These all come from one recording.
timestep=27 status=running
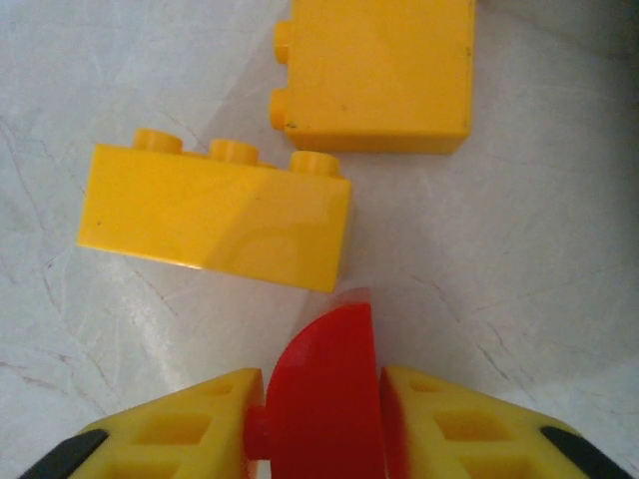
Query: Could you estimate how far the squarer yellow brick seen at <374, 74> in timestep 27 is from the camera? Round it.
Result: around 8 cm
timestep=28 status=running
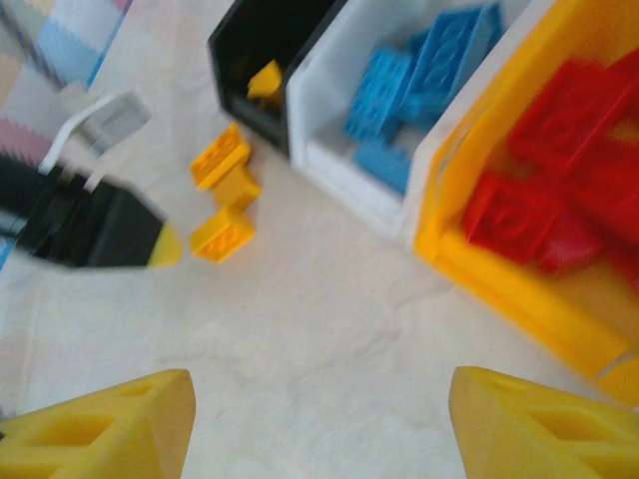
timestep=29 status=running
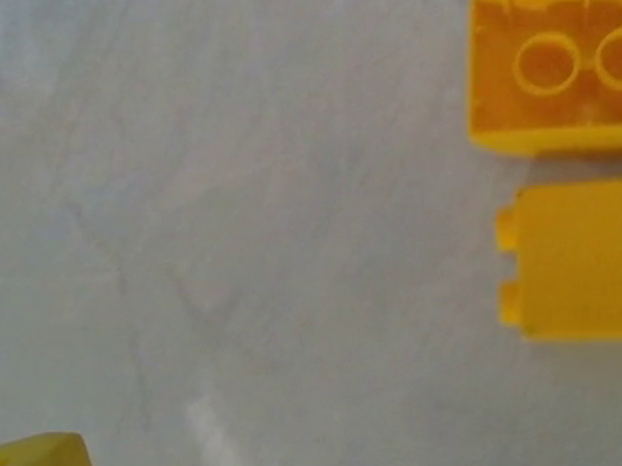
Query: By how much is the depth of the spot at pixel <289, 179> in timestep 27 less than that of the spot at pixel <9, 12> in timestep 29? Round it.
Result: 15 cm
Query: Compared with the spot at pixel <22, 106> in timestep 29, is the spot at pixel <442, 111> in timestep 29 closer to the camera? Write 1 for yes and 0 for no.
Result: 1
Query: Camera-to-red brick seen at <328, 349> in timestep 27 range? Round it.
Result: around 7 cm
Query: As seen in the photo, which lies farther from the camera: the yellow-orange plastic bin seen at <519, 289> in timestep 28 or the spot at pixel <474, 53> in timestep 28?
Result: the spot at pixel <474, 53> in timestep 28
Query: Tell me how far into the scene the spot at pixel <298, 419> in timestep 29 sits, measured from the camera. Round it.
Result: around 16 cm
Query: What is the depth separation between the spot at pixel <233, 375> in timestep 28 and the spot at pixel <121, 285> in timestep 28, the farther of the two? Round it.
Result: around 12 cm
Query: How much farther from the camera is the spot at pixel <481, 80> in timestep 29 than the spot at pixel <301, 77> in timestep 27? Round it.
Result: 5 cm
